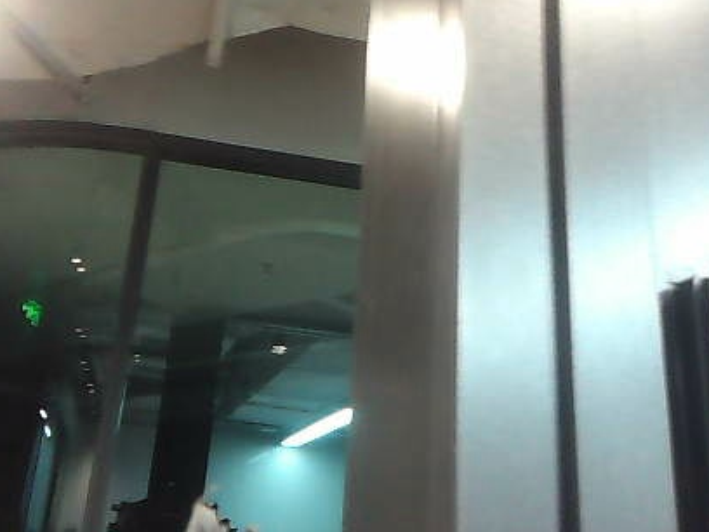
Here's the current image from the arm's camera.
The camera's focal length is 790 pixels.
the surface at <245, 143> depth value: 2.61 m
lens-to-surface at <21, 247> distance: 2.77 m
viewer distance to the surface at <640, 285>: 0.19 m
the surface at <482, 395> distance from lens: 0.18 m
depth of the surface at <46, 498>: 2.52 m
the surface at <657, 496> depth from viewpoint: 0.18 m
